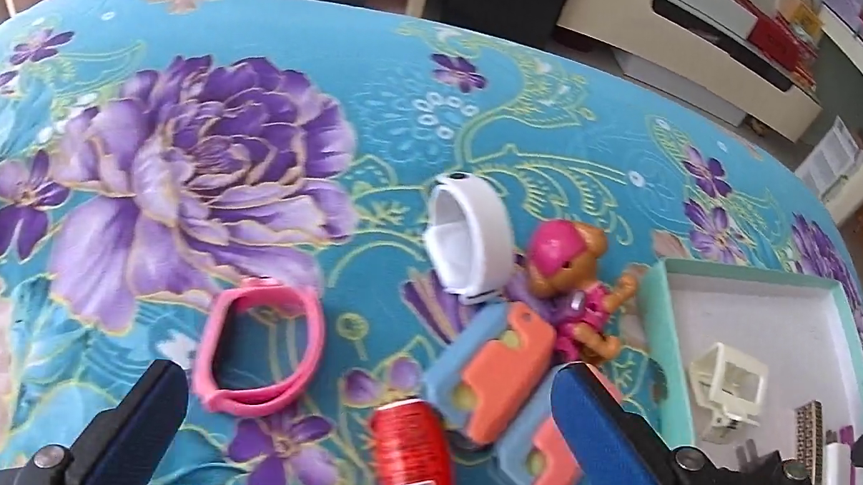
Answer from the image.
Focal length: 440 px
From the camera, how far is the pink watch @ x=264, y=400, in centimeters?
16.1 cm.
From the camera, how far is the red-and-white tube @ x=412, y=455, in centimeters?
15.2 cm.
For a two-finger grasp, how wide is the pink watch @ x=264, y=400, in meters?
0.049 m.
